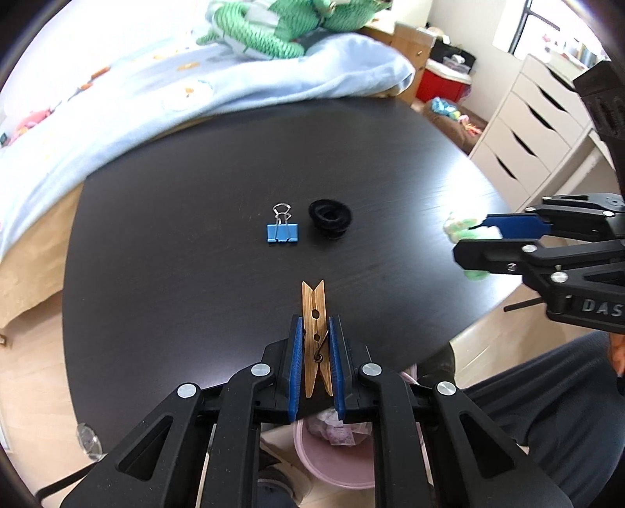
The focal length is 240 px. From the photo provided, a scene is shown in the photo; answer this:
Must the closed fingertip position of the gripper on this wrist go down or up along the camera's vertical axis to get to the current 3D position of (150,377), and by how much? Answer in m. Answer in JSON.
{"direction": "down", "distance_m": 0.055}

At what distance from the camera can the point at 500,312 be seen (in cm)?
60.8

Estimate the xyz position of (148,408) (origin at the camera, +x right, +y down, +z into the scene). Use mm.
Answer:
(-133, 115, 131)

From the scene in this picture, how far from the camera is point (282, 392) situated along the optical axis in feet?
0.236

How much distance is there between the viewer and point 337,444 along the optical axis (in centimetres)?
39.7

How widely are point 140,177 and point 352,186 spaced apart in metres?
0.265

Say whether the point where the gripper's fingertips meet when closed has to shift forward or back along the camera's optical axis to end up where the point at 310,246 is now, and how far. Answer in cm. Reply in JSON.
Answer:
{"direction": "forward", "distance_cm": 7.5}

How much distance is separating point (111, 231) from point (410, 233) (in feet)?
1.064

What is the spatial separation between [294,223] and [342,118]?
8.27 inches

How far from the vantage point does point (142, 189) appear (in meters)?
0.225

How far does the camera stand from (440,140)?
0.314 m

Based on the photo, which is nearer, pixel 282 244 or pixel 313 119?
pixel 282 244

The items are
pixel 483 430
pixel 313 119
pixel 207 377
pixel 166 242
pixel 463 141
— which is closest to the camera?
pixel 483 430

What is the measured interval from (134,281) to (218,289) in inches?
3.55

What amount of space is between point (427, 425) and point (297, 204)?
0.206m

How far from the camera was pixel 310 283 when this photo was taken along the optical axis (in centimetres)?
19.1

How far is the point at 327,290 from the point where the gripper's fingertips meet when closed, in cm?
6.1

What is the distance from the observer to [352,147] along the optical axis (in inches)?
10.82

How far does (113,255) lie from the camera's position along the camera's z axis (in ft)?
0.607

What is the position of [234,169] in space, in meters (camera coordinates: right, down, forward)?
(-0.090, -0.106, 0.243)

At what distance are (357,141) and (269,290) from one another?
22.4 centimetres

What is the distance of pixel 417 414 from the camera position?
6.4cm

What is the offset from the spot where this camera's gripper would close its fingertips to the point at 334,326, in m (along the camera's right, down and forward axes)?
(0.009, -0.006, -0.021)

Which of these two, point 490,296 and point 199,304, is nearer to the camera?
point 199,304

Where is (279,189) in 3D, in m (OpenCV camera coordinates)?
(-0.037, -0.076, 0.232)

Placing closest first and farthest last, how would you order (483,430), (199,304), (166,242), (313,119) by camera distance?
(483,430) → (199,304) → (166,242) → (313,119)
